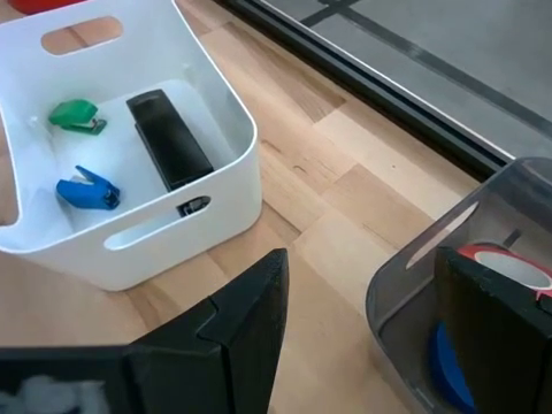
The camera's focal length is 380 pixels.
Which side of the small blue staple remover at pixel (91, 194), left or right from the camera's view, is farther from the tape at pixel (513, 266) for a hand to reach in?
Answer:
Left.
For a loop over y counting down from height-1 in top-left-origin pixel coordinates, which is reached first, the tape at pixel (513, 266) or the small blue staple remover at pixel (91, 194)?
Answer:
The tape.
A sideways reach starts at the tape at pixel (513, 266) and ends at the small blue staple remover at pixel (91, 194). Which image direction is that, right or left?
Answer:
Left.
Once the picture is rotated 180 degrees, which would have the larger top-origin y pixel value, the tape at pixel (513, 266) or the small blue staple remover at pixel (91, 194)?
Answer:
The small blue staple remover.
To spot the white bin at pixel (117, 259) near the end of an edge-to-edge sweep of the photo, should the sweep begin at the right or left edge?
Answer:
Right.
